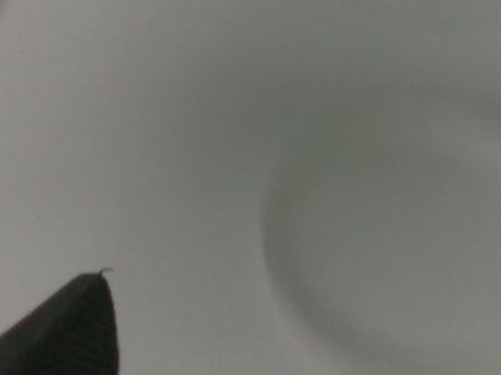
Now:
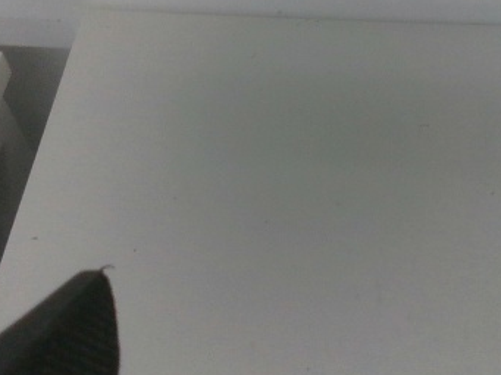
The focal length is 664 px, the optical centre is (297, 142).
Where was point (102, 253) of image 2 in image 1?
[74, 59]
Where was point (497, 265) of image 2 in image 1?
[461, 88]
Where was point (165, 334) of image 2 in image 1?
[135, 128]
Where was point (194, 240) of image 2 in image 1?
[167, 53]
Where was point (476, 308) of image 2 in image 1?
[439, 122]
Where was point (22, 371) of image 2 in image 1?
on the gripper
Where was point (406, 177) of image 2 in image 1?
[378, 12]
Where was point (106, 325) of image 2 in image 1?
on the gripper
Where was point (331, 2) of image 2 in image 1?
out of view
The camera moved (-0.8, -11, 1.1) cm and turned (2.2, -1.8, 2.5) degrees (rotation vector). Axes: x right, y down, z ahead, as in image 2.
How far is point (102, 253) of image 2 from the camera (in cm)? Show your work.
Same point in image 1: (74, 59)
Lens distortion: small
Without the rotation = (74, 59) rotated by (-2.2, 1.8, -2.5) degrees = (95, 95)
Shift in y = 95 - 253 = -158 px
Pixels from centre = 95 - 142 = -47 px
Depth = (focal length * move down - pixels from centre * move ahead) / shift = (664 * (-11) - (-47) * 1.1) / (-158) = (-7304 - (-51.7)) / (-158) = -7252.3 / (-158) = 45.9 cm
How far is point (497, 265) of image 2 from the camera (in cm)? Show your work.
Same point in image 1: (461, 88)
Lens distortion: small
Without the rotation = (461, 88) rotated by (-2.2, 1.8, -2.5) degrees = (481, 106)
Shift in y = 106 - 265 = -159 px
Pixels from centre = 106 - 142 = -36 px
Depth = (focal length * move down - pixels from centre * move ahead) / shift = (664 * (-11) - (-36) * 1.1) / (-159) = (-7304 - (-39.6)) / (-159) = -7264.4 / (-159) = 45.7 cm
